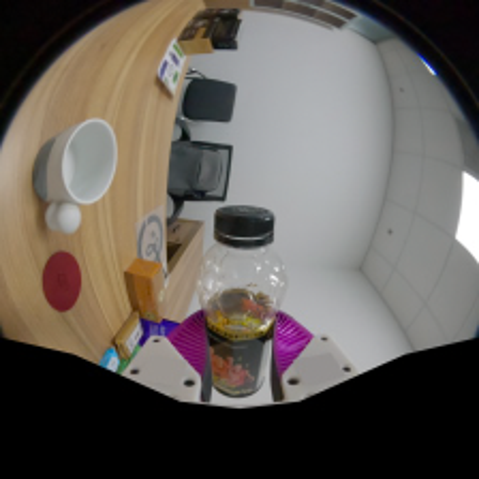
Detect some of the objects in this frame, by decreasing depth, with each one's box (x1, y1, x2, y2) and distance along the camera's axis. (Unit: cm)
black office chair: [167, 120, 233, 225], 108.3 cm
black office chair: [182, 68, 237, 122], 107.7 cm
white printed paper: [137, 205, 169, 287], 49.5 cm
purple package: [139, 319, 180, 346], 44.2 cm
orange box: [124, 259, 165, 321], 36.2 cm
brown small box: [113, 312, 143, 359], 31.1 cm
blue package: [101, 346, 120, 372], 24.0 cm

